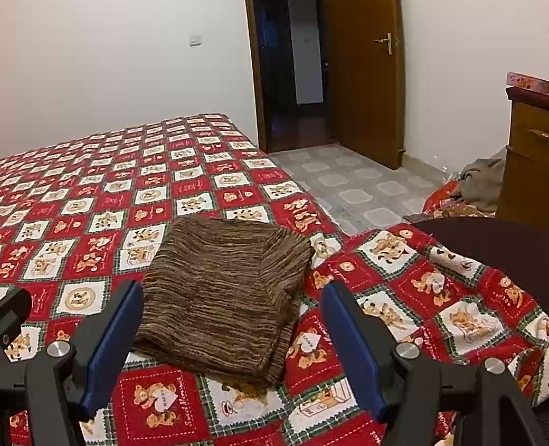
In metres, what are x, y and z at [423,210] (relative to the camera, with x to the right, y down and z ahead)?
(0.835, -0.057, 1.684)

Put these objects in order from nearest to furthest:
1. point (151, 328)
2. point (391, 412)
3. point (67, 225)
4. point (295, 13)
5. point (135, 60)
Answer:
point (391, 412)
point (151, 328)
point (67, 225)
point (135, 60)
point (295, 13)

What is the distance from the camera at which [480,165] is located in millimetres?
1318

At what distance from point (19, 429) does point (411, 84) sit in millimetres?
2537

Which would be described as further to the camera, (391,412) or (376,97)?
(376,97)

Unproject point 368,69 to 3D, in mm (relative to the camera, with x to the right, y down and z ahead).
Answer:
(785, -1192, 2310)

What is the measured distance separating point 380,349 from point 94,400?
85 millimetres

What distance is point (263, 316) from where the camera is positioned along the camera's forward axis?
351 millimetres

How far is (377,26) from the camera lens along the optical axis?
79.34 inches

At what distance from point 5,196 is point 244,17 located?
218.2 centimetres

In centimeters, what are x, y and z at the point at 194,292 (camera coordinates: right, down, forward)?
(-9.6, 8.5, 38.1)

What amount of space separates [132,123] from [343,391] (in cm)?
241.3

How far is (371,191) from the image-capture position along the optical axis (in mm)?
2115

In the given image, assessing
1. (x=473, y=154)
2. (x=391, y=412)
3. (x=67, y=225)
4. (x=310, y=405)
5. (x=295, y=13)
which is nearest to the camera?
(x=391, y=412)

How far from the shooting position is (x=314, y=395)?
26.9 cm

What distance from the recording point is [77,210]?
0.664 meters

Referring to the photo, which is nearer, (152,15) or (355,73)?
(152,15)

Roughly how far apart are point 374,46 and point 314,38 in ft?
7.181

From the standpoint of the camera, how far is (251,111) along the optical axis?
8.379ft

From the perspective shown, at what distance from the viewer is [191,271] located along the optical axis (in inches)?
15.86

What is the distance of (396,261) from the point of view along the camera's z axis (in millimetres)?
431

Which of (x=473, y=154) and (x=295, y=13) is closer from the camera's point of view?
(x=473, y=154)

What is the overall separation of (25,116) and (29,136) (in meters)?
0.167
